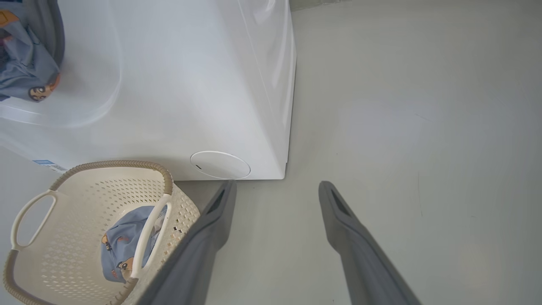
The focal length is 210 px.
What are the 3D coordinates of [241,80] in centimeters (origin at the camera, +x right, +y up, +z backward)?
(-3.1, 7.1, -21.3)

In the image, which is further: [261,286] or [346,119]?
[346,119]

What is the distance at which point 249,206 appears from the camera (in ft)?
1.350

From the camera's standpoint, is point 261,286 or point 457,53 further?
point 457,53

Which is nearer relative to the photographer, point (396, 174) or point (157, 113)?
point (157, 113)

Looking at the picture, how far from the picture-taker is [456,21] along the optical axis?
0.542 metres

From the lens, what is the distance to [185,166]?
401 mm

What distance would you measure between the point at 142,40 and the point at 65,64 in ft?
0.462

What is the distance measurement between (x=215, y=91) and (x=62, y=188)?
395 millimetres

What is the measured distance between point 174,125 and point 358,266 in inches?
11.28

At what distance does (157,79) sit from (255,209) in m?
0.282

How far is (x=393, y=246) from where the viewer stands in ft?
1.033

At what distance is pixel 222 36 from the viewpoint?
17.5 cm

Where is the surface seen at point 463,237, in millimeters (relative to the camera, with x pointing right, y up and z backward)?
(281, -129, -297)

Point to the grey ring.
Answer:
(56,29)

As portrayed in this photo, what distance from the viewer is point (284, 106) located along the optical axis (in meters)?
0.400

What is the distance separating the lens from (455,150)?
36.8 centimetres

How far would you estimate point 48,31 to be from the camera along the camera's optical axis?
19.9cm
